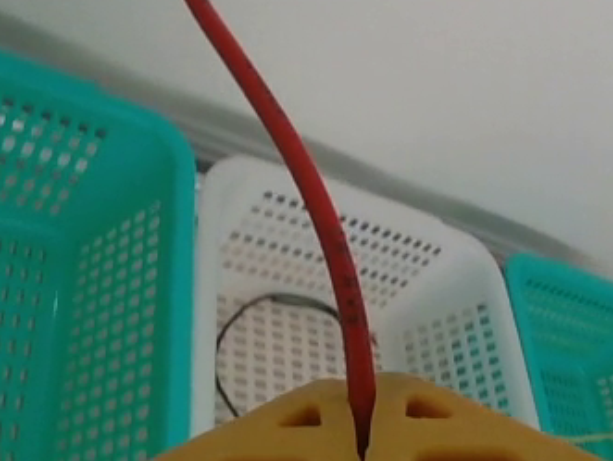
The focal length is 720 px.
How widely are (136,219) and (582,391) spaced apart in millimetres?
522

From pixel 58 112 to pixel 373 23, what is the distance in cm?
23.5

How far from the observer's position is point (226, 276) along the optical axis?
1.730ft

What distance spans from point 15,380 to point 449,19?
0.368 m

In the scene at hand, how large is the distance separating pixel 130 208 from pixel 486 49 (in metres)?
0.293

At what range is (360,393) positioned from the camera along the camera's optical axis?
0.086m

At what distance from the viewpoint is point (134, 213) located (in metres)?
0.437

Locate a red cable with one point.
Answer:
(269,123)

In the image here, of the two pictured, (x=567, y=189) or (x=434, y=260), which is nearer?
(x=434, y=260)

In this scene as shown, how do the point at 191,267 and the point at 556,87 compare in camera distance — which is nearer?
the point at 191,267

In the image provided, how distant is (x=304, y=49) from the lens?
0.542 meters

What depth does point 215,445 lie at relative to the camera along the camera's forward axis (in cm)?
7.7

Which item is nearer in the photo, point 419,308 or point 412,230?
point 412,230

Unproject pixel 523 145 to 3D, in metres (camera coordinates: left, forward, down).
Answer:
(-0.201, 0.653, -0.079)

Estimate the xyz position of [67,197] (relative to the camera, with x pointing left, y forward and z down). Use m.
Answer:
(0.147, 0.455, -0.022)

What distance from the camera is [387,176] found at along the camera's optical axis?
2.273 ft

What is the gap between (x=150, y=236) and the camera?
418 millimetres

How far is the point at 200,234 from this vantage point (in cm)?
41.6
